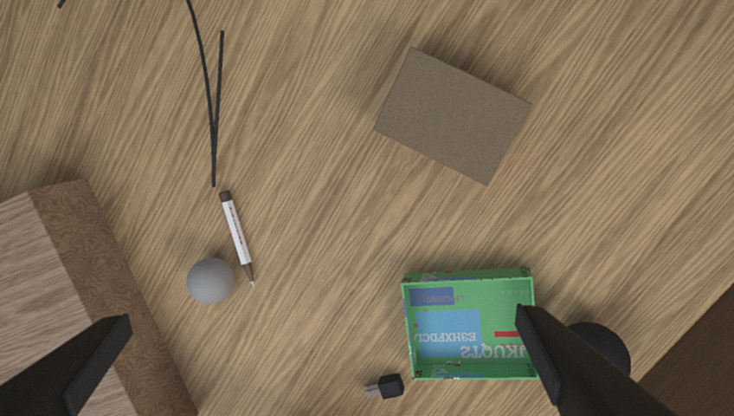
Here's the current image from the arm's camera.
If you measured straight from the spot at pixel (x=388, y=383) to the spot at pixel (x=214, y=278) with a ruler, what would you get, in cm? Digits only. 17.1
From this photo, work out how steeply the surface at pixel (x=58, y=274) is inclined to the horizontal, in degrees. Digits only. 0
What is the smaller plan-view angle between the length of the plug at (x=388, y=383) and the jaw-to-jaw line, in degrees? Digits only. 18
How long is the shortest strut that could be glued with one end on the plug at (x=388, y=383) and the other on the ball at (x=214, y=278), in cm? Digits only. 14.1
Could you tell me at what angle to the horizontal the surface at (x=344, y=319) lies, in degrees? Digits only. 0
